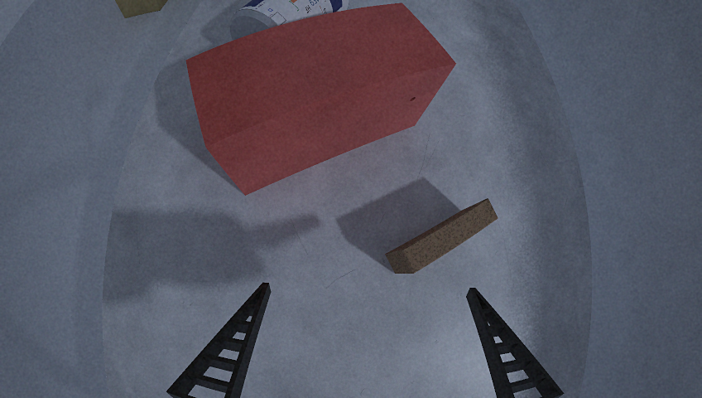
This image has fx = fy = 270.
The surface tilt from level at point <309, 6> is 46°.
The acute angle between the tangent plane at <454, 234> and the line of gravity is 90°.
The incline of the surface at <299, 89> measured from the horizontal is 0°.
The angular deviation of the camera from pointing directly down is 17°.
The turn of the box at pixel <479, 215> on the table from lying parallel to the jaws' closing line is 29°.
